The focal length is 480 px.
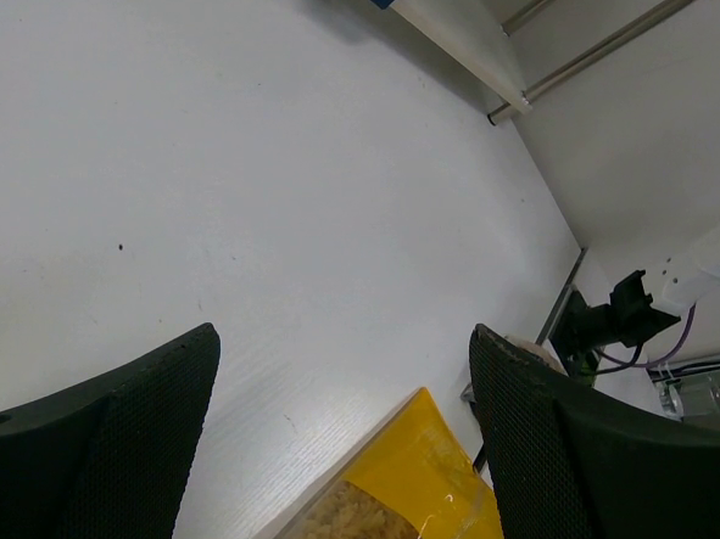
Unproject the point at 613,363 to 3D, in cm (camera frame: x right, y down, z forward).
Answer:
(45.5, 16.9, 85.0)

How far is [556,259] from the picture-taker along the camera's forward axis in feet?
2.771

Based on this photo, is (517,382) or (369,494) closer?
(517,382)

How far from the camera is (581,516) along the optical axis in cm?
7.4

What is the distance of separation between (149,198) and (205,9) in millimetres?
217

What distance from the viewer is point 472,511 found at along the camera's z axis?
1.153ft

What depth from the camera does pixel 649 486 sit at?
0.186 ft

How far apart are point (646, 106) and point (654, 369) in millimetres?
532

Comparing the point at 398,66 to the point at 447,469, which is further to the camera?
the point at 398,66

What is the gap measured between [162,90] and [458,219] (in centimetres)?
39.6

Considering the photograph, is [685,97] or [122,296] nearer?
[122,296]

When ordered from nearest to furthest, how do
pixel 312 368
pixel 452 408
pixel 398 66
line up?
pixel 312 368 → pixel 452 408 → pixel 398 66

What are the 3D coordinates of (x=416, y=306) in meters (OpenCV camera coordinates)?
(0.059, 0.038, 0.502)

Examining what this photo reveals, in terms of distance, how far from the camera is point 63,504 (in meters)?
0.073

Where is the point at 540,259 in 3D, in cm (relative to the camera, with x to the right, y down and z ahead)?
(29.8, -1.6, 78.9)

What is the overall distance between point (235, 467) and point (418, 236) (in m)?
0.333

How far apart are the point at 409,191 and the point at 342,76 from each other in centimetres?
15.6

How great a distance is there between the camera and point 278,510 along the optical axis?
1.027 feet

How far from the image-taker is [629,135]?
86.5cm

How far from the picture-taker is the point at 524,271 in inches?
28.65

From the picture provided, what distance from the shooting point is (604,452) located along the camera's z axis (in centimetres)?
6.7

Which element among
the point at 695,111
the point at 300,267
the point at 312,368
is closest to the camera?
the point at 312,368

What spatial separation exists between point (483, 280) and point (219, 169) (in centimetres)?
37.6
